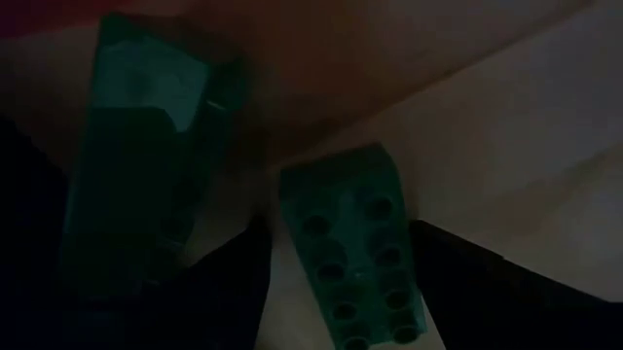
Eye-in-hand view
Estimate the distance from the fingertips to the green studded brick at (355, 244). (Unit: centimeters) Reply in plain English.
Distance from the fingertips to the green studded brick at (355, 244): 2.1 centimeters.

